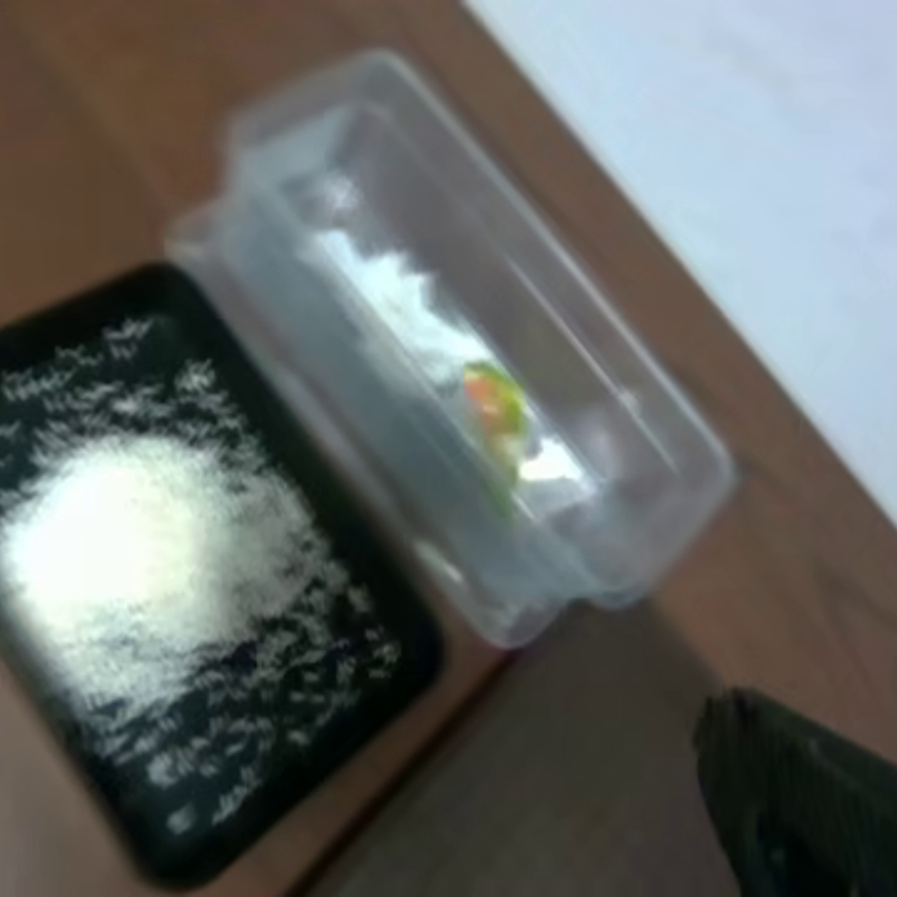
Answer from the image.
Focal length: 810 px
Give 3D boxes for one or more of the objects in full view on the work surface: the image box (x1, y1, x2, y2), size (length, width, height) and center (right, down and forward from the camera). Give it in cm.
- clear plastic container: [169, 52, 735, 645]; [32.3, 15.0, 9.9]; [-0.2, -5.8, 48.1] cm

